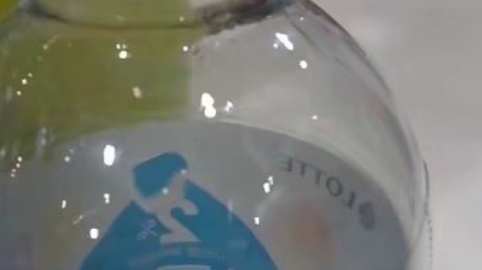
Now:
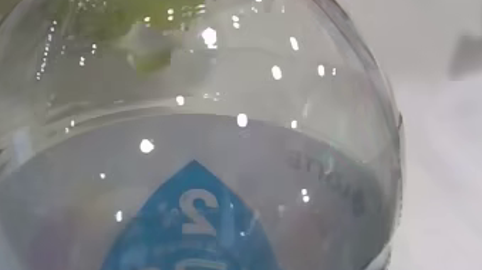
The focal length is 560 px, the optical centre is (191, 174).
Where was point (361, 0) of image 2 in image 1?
[392, 73]
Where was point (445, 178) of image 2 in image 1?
out of view
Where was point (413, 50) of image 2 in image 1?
out of view
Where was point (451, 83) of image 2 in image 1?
out of view
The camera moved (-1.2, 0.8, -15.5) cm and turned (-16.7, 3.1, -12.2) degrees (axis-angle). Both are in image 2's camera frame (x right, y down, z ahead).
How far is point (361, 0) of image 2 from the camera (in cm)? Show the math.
Same point in image 1: (392, 73)
Lens distortion: small
With the camera's turn undone = (392, 73) rotated by (16.7, -3.1, 12.2) degrees = (411, -58)
Parallax in y = -58 - 0 = -58 px
Pixels from centre = -58 - 174 = -232 px
Depth = (focal length * move down - pixels from centre * move ahead) / parallax = (560 * 0.8 - (-232) * (-15.5)) / (-58) = (448 - 3596) / (-58) = -3148 / (-58) = 54.3 cm
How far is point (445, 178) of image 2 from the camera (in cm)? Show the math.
Same point in image 1: out of view, so can't triangulate
Depth by eye: about 43.1 cm
